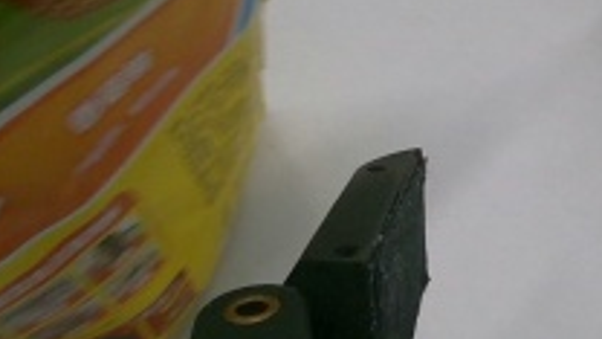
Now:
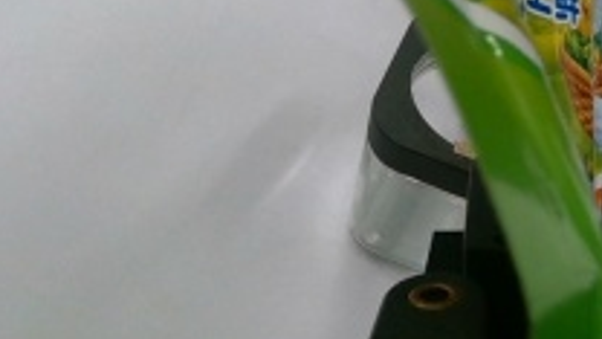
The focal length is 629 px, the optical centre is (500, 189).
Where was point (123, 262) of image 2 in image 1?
[526, 70]
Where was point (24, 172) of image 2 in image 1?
out of view
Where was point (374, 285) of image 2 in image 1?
out of view
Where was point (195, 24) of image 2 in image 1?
out of view
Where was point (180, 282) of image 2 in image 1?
[568, 97]
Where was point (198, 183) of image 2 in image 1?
[578, 26]
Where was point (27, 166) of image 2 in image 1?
out of view
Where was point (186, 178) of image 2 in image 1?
[569, 19]
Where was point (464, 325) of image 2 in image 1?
on the gripper
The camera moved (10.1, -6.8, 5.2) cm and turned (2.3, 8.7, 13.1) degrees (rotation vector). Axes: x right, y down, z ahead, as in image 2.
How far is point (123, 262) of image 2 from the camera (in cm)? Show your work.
Match in image 1: (526, 70)
Lens distortion: small
Corrected for the turn = (526, 70) rotated by (-2.3, -8.7, -13.1) degrees = (406, 103)
Disparity in x = 406 − 123 = 283 px
Pixels from centre = 406 − 500 = -94 px
Depth = (focal length × move right − pixels from centre × move ahead) ÷ disparity = (629 × 10.1 − (-94) × 5.2) ÷ 283 = (6352.9 − (-488.8)) ÷ 283 = 6841.7 ÷ 283 = 24.2 cm
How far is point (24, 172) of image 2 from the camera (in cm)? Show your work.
Match in image 1: out of view, so can't triangulate
Depth by eye ≈ 24.4 cm
